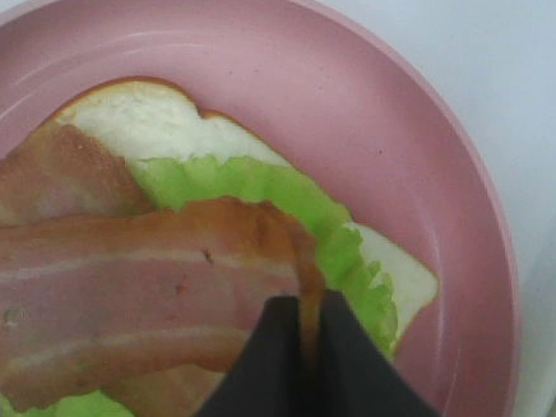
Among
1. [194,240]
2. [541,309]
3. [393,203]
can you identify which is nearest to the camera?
[194,240]

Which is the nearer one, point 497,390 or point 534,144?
point 497,390

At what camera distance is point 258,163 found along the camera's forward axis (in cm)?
19.9

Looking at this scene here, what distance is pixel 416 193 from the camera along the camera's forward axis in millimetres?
233

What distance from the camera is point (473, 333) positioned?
223 millimetres

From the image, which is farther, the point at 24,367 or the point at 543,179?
the point at 543,179

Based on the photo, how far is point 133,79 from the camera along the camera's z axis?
0.196 metres

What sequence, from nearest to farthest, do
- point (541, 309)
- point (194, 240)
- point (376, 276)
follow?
point (194, 240), point (376, 276), point (541, 309)

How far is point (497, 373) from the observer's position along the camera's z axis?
0.214 meters

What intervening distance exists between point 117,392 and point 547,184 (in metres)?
0.182

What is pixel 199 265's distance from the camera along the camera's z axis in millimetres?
165

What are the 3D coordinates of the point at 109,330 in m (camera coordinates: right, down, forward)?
(-0.044, 0.032, 0.172)

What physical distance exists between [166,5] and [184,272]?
88 millimetres

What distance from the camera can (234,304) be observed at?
16.2 centimetres

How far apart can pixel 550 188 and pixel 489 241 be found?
0.197 feet

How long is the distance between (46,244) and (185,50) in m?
0.081

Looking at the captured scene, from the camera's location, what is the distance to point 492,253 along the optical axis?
0.217 meters

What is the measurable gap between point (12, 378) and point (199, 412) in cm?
10.6

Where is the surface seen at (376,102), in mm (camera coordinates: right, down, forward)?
(35, -38, 223)

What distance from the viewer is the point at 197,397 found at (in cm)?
18.8

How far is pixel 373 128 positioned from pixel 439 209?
0.038 metres

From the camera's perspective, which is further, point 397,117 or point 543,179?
point 543,179

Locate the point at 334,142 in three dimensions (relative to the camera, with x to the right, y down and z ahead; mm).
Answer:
(21, -24, 230)
